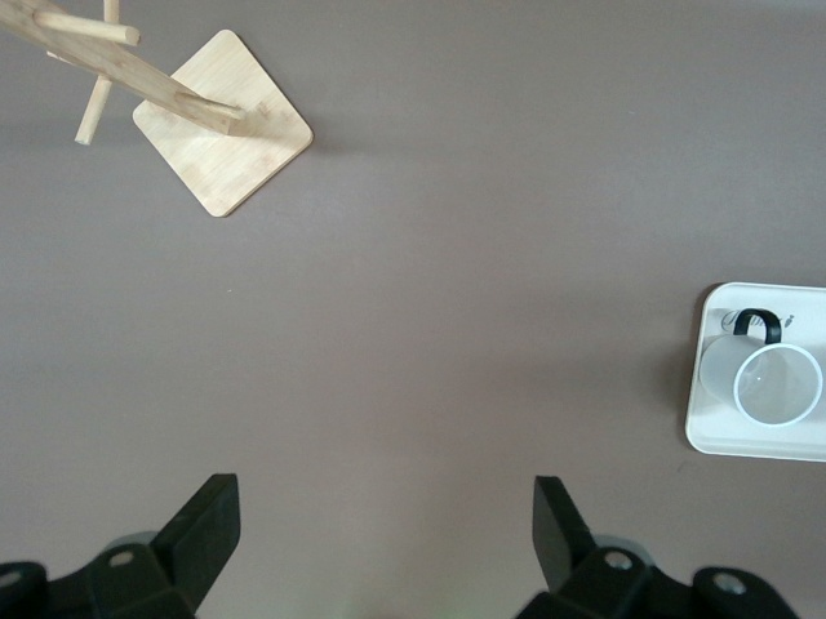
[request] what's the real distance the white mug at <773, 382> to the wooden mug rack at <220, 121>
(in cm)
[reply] 72.5
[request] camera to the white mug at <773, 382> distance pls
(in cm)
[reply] 61.3
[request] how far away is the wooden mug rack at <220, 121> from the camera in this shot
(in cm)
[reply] 54.8
